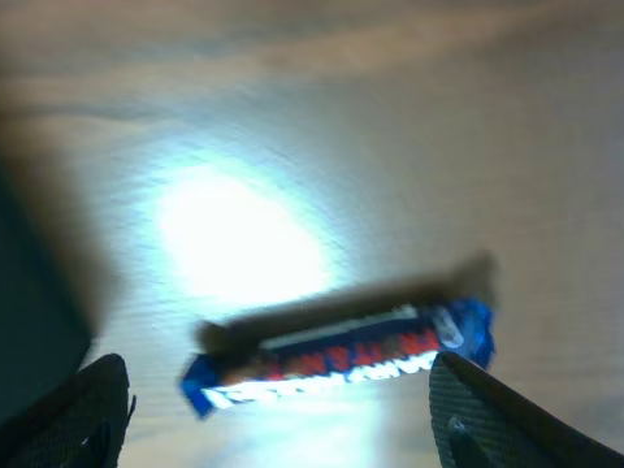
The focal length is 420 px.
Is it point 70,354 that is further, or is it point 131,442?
point 131,442

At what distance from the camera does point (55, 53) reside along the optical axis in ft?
0.447

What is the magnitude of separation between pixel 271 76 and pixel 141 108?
0.049m

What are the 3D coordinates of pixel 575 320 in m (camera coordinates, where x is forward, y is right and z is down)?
(0.200, 0.118, 0.039)

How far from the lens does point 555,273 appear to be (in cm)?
18.6

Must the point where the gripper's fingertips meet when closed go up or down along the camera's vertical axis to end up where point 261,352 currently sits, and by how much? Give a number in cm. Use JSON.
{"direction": "down", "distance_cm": 2.3}

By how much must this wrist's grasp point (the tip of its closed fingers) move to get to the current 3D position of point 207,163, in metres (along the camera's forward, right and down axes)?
(0.064, -0.031, -0.062)

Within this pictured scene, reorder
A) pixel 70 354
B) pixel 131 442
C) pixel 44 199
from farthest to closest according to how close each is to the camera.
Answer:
pixel 131 442
pixel 70 354
pixel 44 199

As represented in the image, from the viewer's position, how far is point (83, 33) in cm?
13.3

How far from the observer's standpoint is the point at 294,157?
158 millimetres

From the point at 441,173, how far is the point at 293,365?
10.3 centimetres

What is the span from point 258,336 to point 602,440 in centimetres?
20.2

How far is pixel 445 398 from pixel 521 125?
0.106 m

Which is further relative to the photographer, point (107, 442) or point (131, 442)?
point (131, 442)

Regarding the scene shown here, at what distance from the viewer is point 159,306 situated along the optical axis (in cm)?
19.8

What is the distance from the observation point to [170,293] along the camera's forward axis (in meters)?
0.194

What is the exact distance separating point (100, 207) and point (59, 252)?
35mm

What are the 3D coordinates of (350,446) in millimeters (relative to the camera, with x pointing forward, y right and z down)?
(257, 23, 128)

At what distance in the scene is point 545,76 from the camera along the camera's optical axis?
0.143m

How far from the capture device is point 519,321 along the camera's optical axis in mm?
201

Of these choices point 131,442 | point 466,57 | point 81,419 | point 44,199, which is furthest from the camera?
point 131,442

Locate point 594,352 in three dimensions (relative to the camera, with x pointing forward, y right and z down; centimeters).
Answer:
(21.1, 13.3, 5.6)

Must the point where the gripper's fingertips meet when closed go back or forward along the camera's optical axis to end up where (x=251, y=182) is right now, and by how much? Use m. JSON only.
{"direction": "forward", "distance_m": 0.069}

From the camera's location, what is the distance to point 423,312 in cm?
19.1

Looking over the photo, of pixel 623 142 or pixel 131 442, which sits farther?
pixel 131 442

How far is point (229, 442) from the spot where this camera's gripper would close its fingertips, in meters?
0.196

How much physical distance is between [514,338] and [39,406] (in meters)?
0.200
